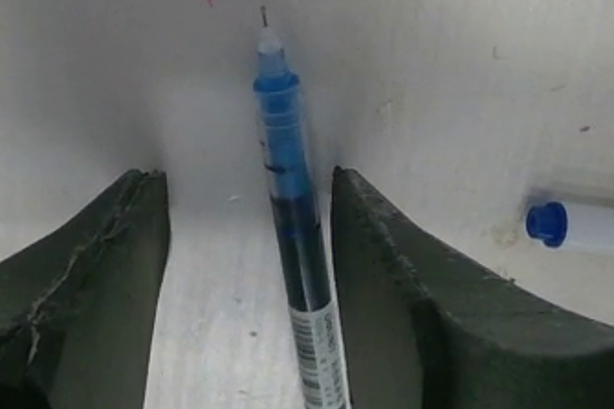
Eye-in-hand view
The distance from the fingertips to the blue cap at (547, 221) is 2.5 inches.
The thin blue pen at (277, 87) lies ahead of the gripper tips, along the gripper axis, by 0.4 inches.
